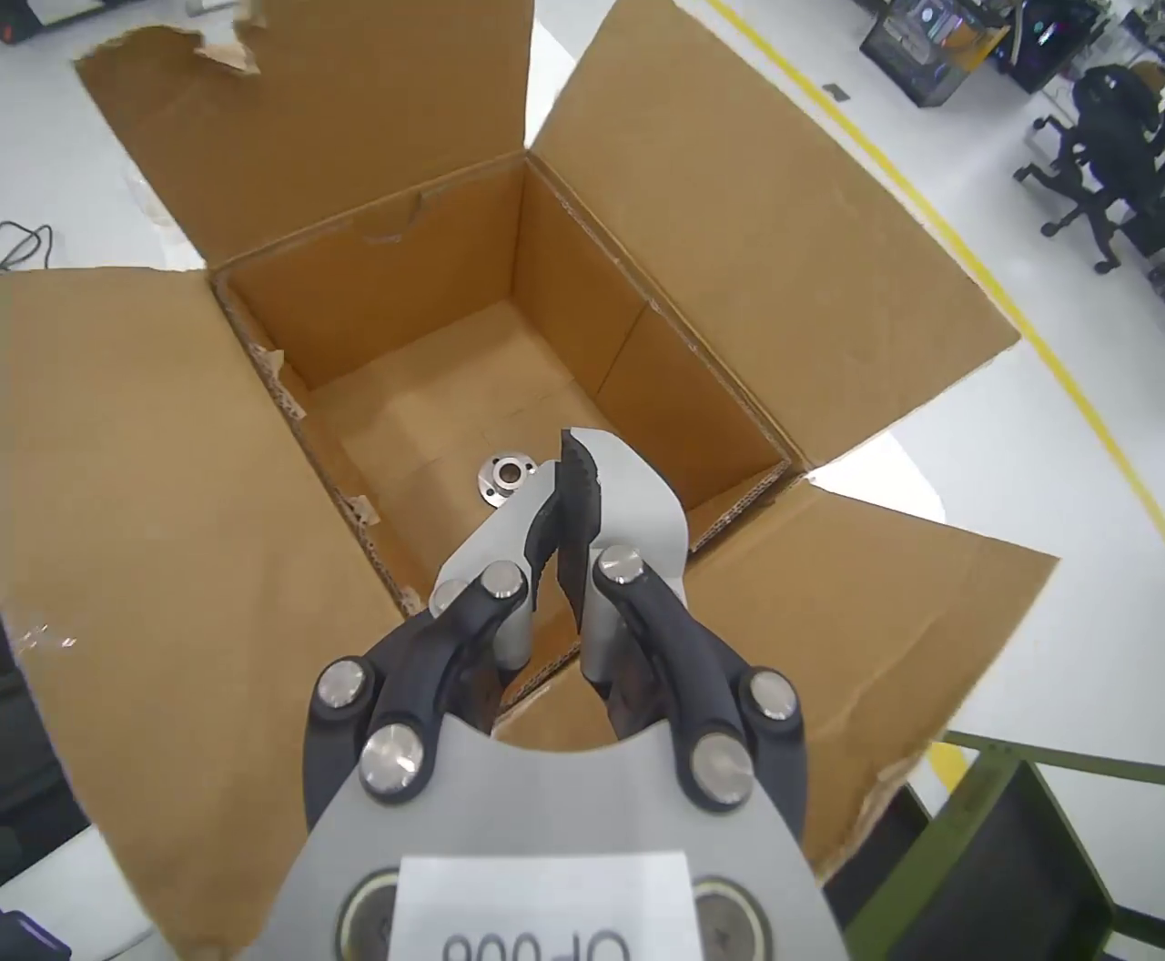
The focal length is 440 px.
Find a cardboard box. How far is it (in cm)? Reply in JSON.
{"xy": [582, 273], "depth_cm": 33.5}
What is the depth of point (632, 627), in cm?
7.9
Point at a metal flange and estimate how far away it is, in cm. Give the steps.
Position in the image: (502, 474)
Edges: (480, 495), (522, 454)
Size in the image = √((522 − 480)² + (495 − 454)²) = 59 px
Physical size ≈ 5.2 cm
Distance from the camera = focal length × physical size / size in the image = 440 × 5.2 / 59 = 38.8 cm
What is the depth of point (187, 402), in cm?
19.7
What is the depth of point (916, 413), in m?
1.36
